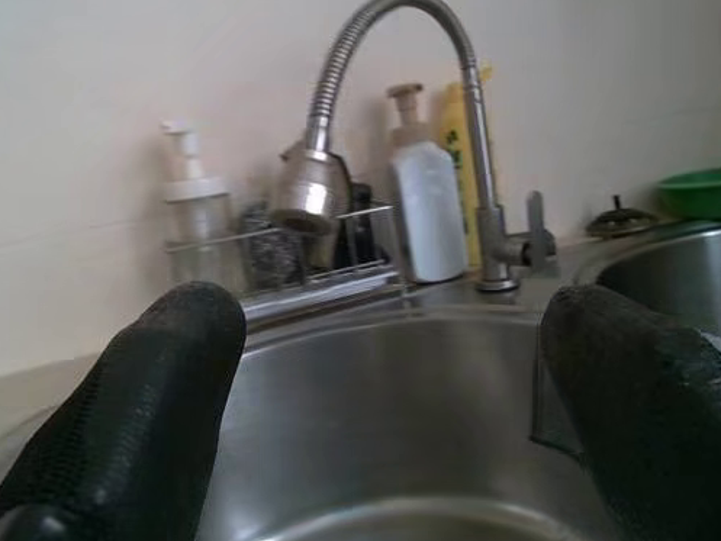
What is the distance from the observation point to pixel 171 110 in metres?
0.513

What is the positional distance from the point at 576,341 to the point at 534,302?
397mm

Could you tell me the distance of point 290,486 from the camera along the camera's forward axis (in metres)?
0.468

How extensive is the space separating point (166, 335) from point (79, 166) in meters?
0.483

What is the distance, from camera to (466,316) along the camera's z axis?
0.473 meters

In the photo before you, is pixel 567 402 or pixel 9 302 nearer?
pixel 567 402

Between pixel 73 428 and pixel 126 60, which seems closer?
pixel 73 428

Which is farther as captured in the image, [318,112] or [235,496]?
[235,496]

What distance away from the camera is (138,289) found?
524 mm

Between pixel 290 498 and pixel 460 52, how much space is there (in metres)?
0.380

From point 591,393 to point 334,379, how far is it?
1.338ft

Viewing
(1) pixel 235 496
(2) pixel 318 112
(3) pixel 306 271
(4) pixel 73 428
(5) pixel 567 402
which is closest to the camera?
(4) pixel 73 428

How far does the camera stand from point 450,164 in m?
0.537

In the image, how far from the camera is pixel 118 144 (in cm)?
50.3

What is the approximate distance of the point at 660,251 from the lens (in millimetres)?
574

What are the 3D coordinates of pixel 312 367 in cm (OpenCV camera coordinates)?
(-3.9, 7.8, 48.1)

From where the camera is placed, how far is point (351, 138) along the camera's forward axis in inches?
22.42

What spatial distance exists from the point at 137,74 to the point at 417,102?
0.823 ft

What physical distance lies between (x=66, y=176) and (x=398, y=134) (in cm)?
29.4

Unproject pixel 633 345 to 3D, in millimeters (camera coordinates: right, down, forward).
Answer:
(35, 10, 77)

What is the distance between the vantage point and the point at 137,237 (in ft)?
1.697

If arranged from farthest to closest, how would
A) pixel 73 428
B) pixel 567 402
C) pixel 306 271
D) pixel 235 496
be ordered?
pixel 306 271 → pixel 235 496 → pixel 567 402 → pixel 73 428

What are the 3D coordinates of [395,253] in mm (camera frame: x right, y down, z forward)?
(31, -16, 538)
